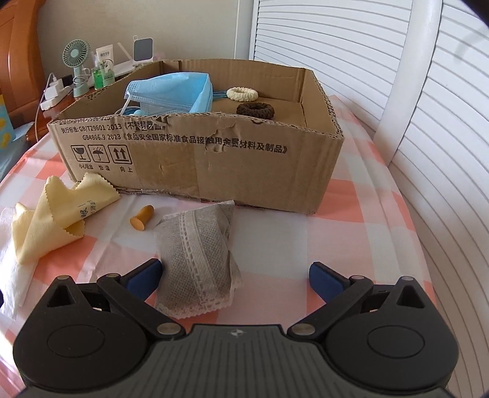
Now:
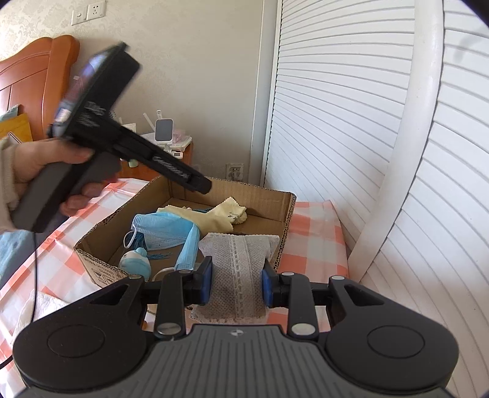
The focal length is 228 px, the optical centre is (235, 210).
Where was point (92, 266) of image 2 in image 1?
[72, 140]
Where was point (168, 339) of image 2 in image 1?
on the gripper
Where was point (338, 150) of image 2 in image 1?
[341, 45]
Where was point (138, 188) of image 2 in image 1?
hidden
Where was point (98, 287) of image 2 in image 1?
[79, 185]
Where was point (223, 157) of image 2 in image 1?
hidden
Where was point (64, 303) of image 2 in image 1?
[33, 218]
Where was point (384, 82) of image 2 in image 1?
out of view
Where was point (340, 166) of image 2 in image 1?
[345, 59]
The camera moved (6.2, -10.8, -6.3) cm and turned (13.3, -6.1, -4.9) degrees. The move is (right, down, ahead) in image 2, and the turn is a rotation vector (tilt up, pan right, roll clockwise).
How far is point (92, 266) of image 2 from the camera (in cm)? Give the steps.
Same point in image 1: (72, 140)
Lens distortion: too large to triangulate
Depth ~ 24.7 cm
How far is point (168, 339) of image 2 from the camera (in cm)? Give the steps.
Same point in image 1: it moves with the camera, so can't triangulate
Depth ~ 5.2 cm
